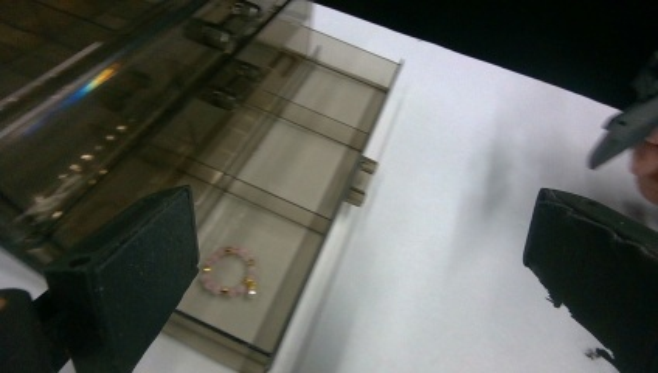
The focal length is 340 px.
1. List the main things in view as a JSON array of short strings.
["clear tinted box with compartments", "beaded item", "white table surface", "black gripper fingers", "part of a hand"]
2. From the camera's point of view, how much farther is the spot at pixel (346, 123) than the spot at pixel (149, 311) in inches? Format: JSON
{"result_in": 7.1}
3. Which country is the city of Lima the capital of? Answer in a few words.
Peru
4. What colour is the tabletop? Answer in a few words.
White, slightly bluish
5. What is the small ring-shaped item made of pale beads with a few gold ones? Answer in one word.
Bracelet
